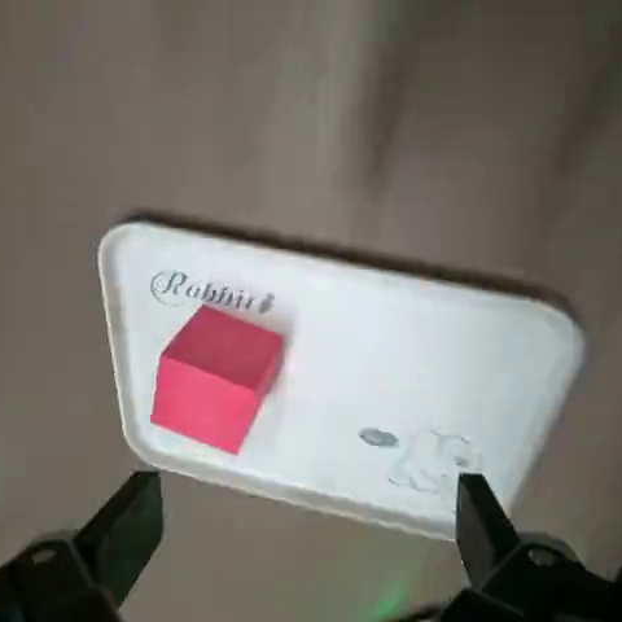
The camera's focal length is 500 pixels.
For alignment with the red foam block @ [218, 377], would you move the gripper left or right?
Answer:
left
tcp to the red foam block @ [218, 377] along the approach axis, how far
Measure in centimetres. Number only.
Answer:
13.5
